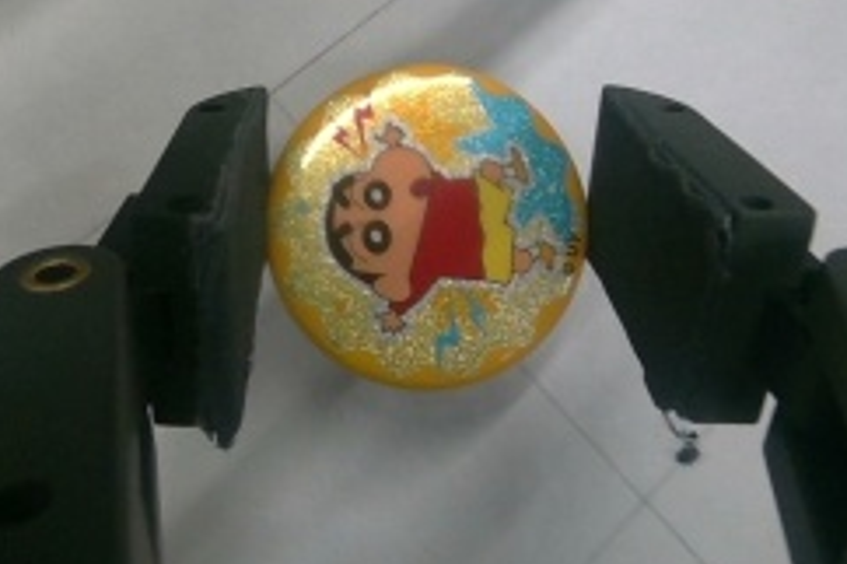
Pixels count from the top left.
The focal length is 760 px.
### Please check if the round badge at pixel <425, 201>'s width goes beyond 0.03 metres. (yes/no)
Yes

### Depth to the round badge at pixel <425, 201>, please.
About 0.099 metres

